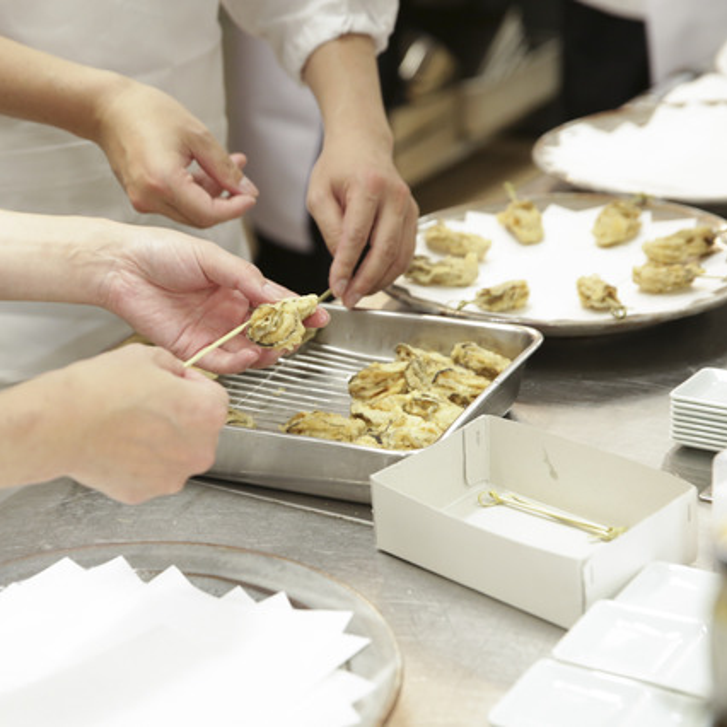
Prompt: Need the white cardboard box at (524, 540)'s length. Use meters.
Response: 0.226 meters end to end.

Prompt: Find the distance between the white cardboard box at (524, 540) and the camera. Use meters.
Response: It's roughly 1.339 meters from the lens.

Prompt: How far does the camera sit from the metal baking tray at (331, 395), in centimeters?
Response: That's 159.0 centimeters.

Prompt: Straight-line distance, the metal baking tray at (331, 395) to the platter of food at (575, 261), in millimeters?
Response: approx 329 millimeters

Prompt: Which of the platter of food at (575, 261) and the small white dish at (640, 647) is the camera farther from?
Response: The platter of food is farther.

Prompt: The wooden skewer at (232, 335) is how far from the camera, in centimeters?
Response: Roughly 148.4 centimeters from the viewpoint.

